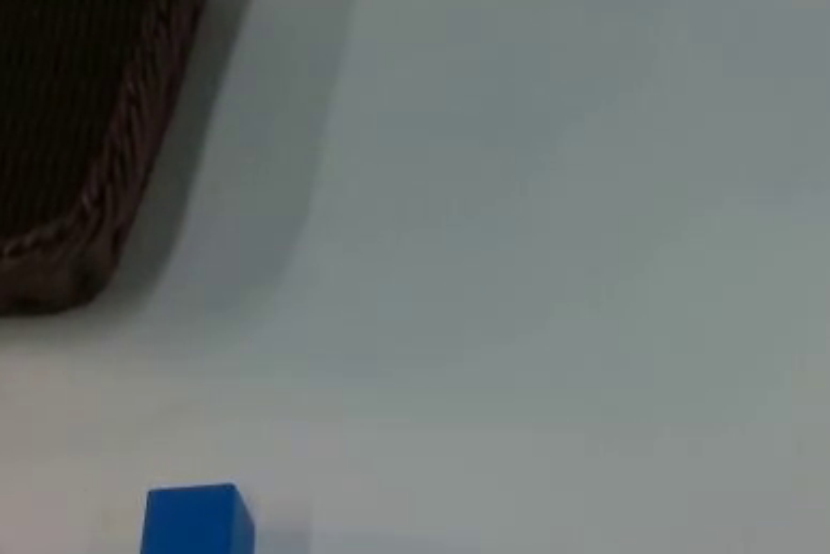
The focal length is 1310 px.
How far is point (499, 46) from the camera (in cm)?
61.5
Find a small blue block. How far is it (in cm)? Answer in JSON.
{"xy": [197, 527], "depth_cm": 42.0}
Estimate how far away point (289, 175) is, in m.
0.56
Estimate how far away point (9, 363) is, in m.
0.50
